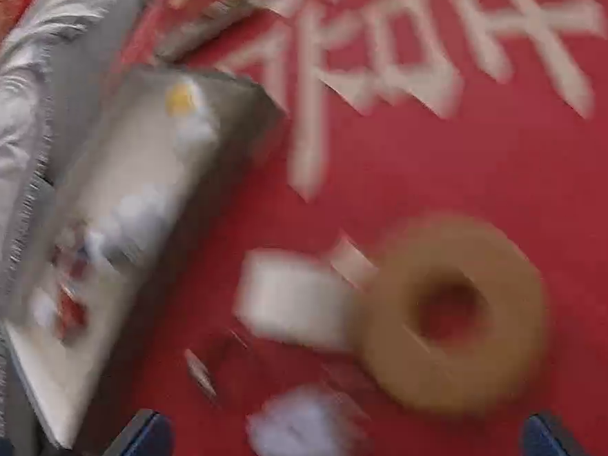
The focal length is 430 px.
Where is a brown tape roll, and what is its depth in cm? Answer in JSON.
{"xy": [462, 378], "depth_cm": 16.7}
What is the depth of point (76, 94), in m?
0.95
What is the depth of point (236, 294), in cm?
24.5
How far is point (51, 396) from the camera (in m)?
0.28
